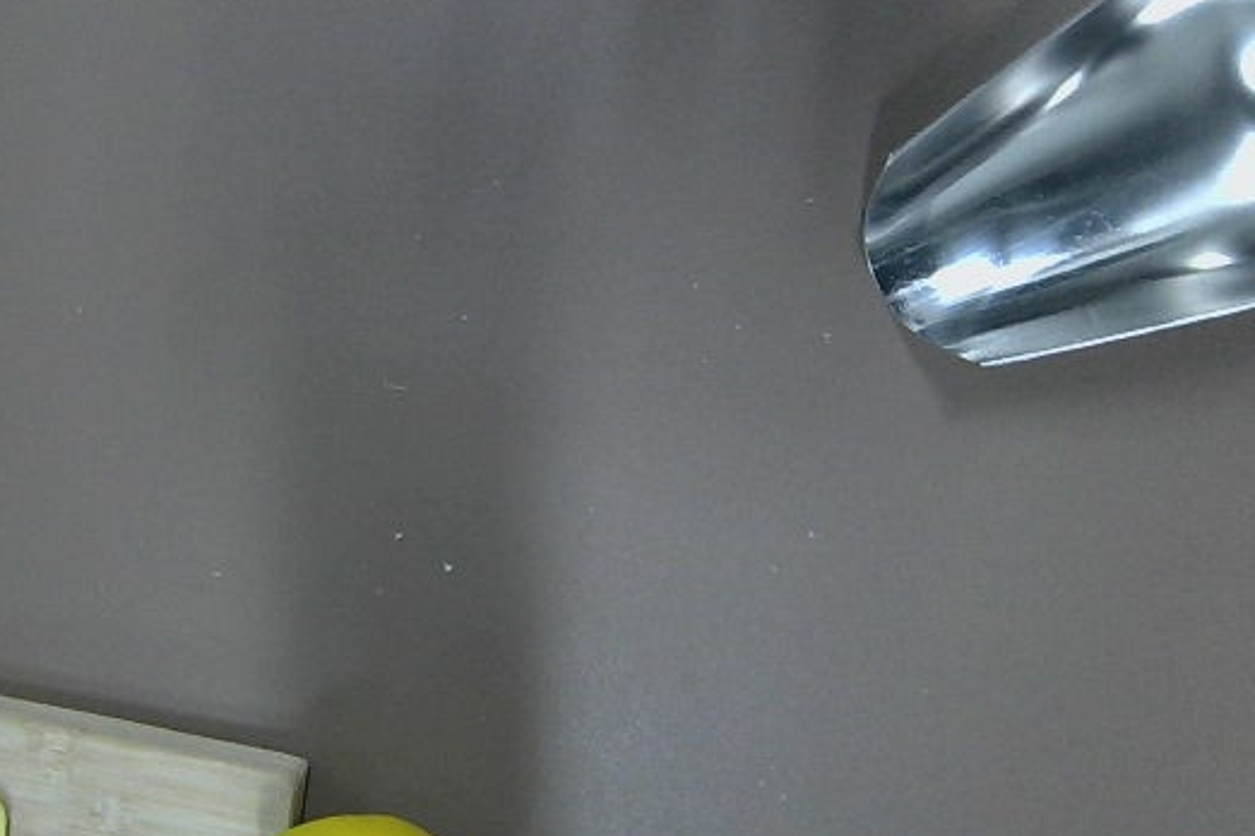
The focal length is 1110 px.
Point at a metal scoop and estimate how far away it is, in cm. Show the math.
Position in the image: (1071, 212)
Edge pixels: (1047, 39), (1117, 338)
Apparent size = √((1117 - 1047)² + (338 - 39)²) = 307 px
True size ≈ 8.9 cm
Distance from the camera = focal length · true size / apparent size = 1110 · 8.9 / 307 = 32.2 cm
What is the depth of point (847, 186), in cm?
34.9
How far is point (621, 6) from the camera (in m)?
0.353
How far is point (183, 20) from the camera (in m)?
0.371
